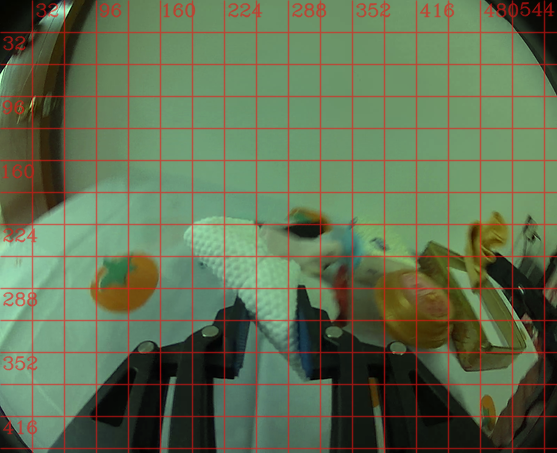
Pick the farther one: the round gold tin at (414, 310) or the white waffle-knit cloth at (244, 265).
the round gold tin
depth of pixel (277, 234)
21 centimetres
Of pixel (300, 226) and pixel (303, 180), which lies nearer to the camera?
pixel (300, 226)
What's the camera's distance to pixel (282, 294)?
11 centimetres
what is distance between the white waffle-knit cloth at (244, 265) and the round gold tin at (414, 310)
18 centimetres
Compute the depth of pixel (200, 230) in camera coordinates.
12 centimetres
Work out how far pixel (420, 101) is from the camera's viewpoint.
29 centimetres
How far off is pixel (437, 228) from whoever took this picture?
44 centimetres
